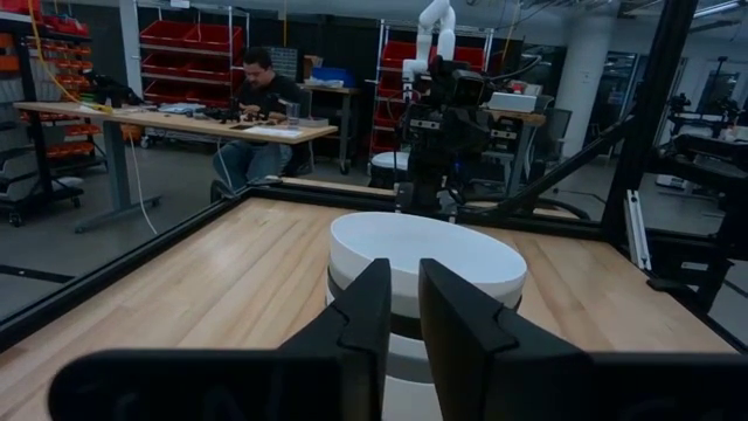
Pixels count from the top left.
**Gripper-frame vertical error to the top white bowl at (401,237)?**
61 mm down

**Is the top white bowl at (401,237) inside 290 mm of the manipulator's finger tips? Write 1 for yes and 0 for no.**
1

